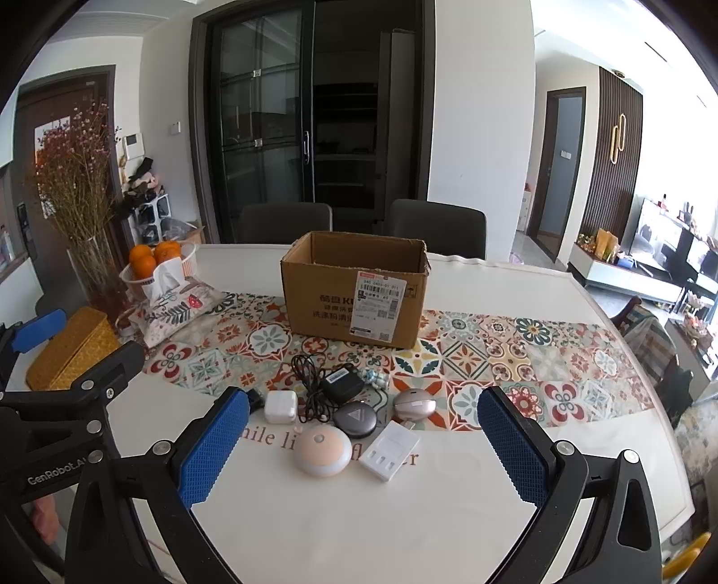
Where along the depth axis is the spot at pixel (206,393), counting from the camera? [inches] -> 15.4
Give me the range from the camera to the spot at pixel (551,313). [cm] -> 58.7
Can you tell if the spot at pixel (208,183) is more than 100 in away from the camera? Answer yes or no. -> no
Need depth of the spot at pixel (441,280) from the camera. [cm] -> 69.7
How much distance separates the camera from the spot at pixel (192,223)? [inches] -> 68.4
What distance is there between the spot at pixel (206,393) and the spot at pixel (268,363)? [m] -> 0.123
